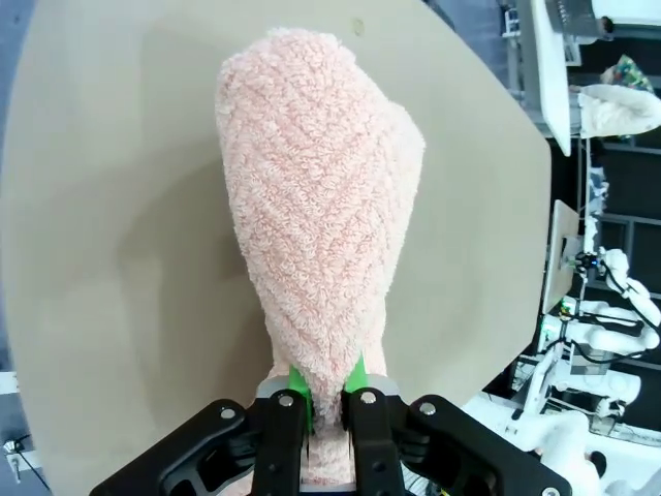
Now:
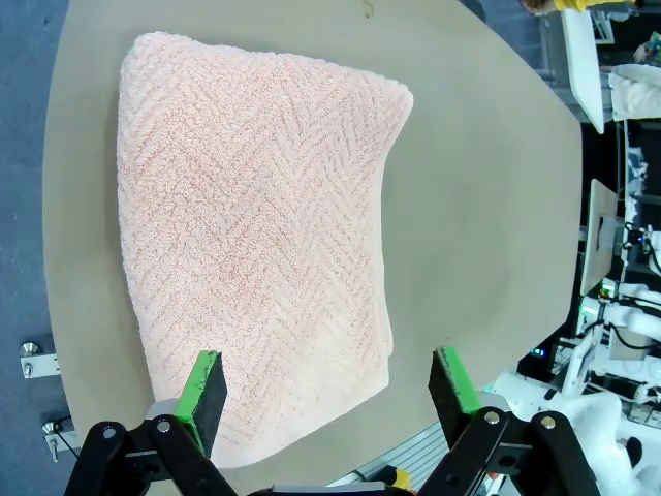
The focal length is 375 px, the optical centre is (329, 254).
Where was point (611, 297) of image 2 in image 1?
[572, 314]
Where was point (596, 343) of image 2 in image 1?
[557, 359]
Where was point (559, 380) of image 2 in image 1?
[521, 397]
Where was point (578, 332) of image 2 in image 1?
[540, 349]
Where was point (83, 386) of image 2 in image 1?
[49, 439]
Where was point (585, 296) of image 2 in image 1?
[546, 314]
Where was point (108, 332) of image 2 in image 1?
[74, 381]
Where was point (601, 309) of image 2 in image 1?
[563, 327]
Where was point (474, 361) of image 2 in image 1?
[446, 388]
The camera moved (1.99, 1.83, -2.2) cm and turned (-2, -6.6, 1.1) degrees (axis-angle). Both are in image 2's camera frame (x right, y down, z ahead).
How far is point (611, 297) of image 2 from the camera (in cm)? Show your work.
Same point in image 1: (572, 314)
Lens distortion: too large to triangulate
Depth by eye ≈ 202.5 cm
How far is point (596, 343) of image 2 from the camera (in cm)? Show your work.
Same point in image 1: (557, 359)
Lens distortion: too large to triangulate
Depth by eye ≈ 213.2 cm
